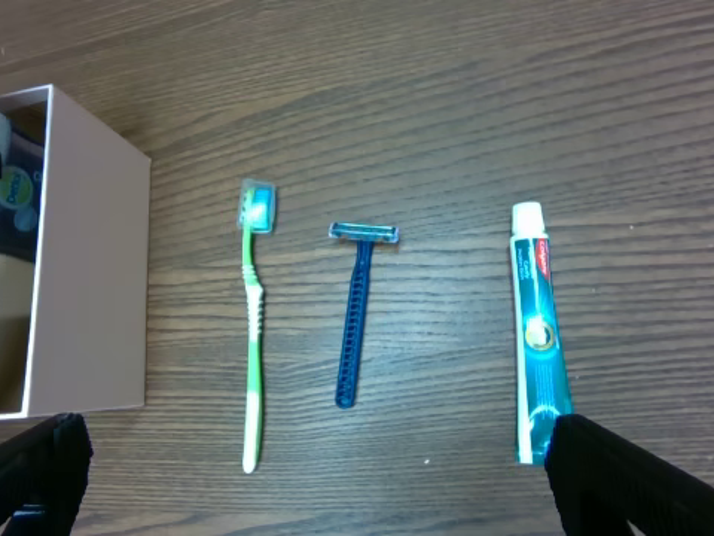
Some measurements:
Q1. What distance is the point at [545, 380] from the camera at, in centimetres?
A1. 27.1

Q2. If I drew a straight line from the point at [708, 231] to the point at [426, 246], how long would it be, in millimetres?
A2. 157

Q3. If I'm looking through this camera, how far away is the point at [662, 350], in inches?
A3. 11.1

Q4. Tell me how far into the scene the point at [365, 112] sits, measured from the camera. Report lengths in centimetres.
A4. 34.2

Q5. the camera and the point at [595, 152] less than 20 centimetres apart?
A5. no

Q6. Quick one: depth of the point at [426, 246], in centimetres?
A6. 31.4

